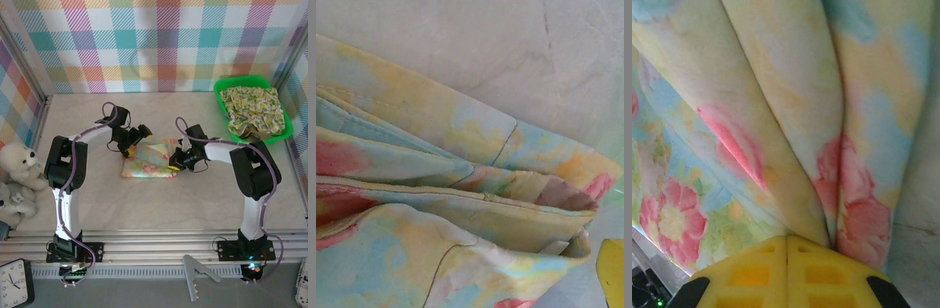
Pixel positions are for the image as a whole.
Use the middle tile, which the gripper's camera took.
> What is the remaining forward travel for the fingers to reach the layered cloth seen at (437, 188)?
0.021 metres
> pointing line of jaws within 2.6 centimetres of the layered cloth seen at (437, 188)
yes
